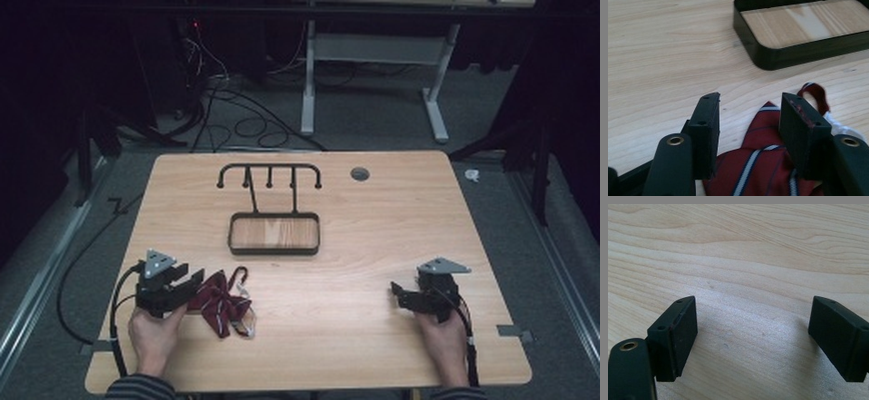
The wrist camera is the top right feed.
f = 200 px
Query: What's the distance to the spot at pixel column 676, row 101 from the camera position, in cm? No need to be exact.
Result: 18 cm
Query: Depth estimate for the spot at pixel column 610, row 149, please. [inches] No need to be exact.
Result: 6 in
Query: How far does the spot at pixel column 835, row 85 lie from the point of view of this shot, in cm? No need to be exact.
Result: 21 cm
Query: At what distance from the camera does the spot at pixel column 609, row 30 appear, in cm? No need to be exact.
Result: 22 cm
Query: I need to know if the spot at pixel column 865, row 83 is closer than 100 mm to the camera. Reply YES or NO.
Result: NO
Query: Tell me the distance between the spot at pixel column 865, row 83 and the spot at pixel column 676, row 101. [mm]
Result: 197 mm
